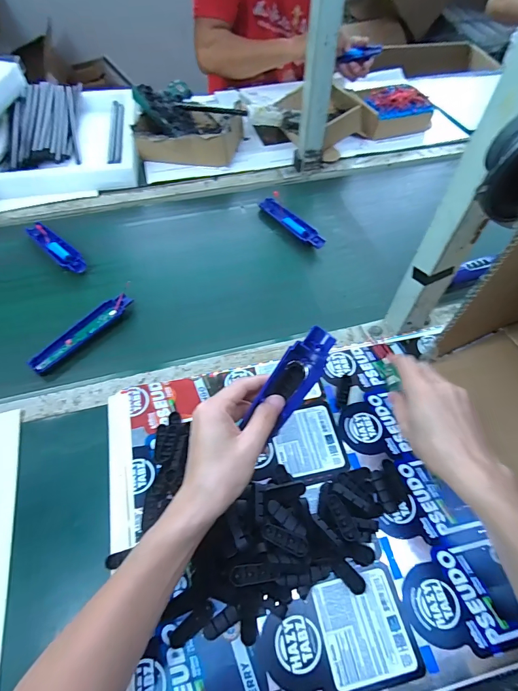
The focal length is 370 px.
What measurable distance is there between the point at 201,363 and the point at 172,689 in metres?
0.352

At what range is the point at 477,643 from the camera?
354mm

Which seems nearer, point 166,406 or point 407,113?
point 166,406

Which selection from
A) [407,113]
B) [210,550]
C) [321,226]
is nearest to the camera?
[210,550]

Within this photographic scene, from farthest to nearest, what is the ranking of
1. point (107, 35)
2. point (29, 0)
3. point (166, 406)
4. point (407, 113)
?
point (107, 35)
point (29, 0)
point (407, 113)
point (166, 406)

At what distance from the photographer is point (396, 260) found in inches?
26.28

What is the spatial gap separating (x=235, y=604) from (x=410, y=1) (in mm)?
2521

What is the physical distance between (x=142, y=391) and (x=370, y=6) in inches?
91.16

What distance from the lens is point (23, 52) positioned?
1.712m

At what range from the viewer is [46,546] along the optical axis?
407 mm

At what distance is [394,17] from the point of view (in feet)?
6.137

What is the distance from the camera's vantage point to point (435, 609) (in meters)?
0.372

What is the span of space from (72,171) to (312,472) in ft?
2.520

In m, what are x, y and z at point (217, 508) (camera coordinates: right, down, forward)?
(-0.034, 0.134, 0.306)

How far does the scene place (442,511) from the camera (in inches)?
16.71

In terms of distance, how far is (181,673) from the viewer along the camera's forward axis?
1.118ft

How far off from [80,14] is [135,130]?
5.185ft

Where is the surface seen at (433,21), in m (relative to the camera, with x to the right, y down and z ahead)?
(0.912, -1.686, 1.938)

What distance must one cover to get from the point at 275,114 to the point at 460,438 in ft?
2.522

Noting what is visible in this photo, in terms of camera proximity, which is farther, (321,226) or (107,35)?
(107,35)

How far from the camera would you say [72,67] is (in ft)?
5.985

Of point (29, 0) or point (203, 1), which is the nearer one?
point (203, 1)

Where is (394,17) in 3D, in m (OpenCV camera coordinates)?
(0.683, -1.650, 1.870)
